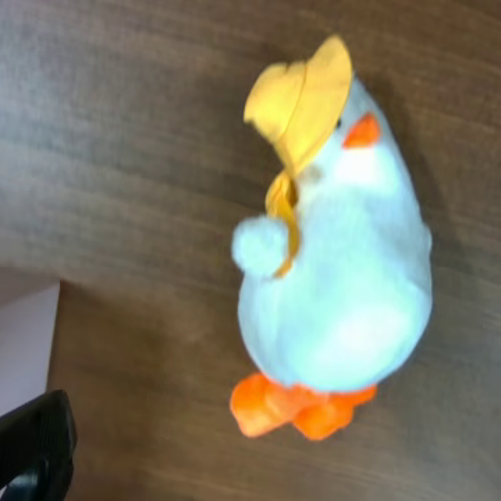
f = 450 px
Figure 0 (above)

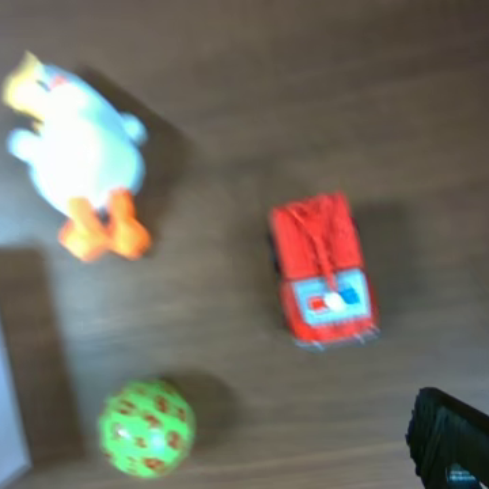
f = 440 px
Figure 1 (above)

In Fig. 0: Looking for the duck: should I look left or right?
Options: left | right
right

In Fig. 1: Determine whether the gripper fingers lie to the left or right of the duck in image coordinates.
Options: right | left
right

